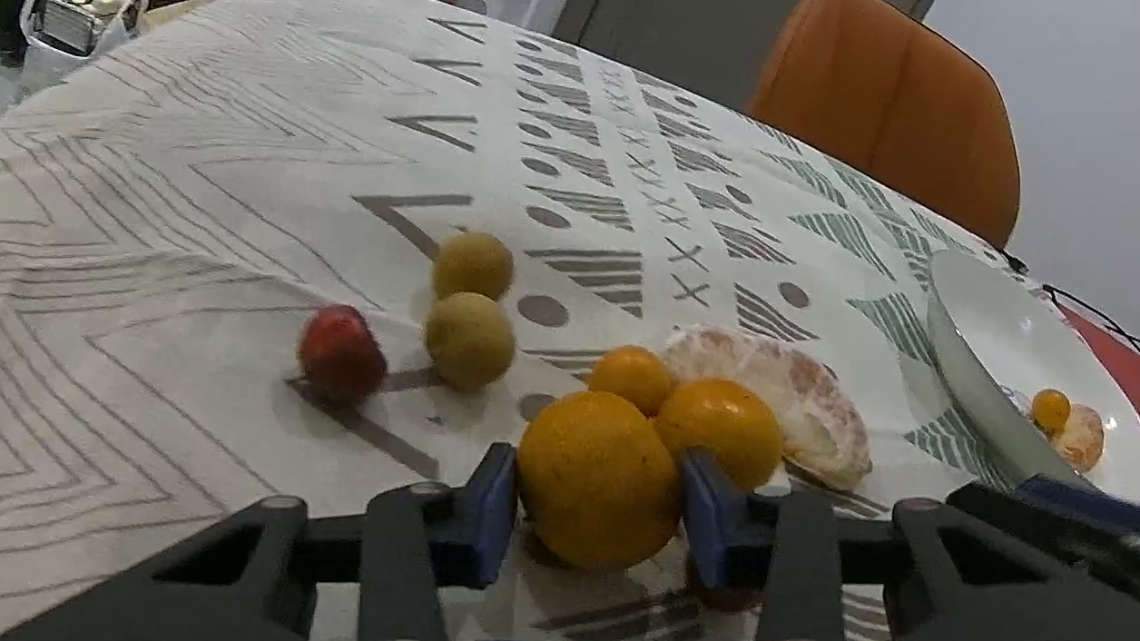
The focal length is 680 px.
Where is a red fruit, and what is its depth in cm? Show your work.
Position in the image: (339, 355)
Edges: (316, 312), (361, 401)
Size in the image = sqrt((361 - 316)^2 + (401 - 312)^2) = 100 px
Physical size ≈ 2.5 cm
Depth = focal length * physical size / size in the image = 680 * 2.5 / 100 = 17.0 cm
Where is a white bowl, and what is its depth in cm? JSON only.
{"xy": [995, 335], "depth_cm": 37.9}
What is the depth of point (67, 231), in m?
0.16
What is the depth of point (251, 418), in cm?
14.9
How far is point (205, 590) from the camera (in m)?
0.06
